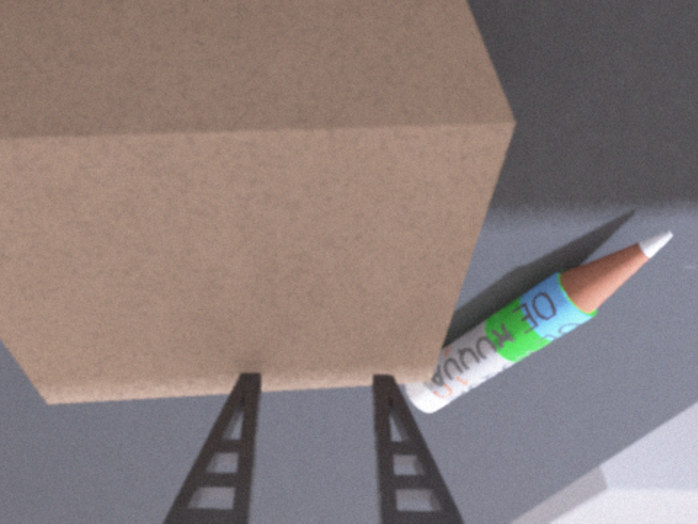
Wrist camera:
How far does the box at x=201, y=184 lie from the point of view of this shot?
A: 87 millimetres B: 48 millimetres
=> A
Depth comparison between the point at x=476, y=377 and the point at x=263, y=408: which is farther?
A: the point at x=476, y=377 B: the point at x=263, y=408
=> B
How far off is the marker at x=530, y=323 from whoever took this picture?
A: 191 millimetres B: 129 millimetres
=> A
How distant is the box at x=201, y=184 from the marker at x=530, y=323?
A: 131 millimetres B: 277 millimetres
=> A
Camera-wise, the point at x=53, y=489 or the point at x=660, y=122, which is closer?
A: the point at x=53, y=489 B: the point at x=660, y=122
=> B
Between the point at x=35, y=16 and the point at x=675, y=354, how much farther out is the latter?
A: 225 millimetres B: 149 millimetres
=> B
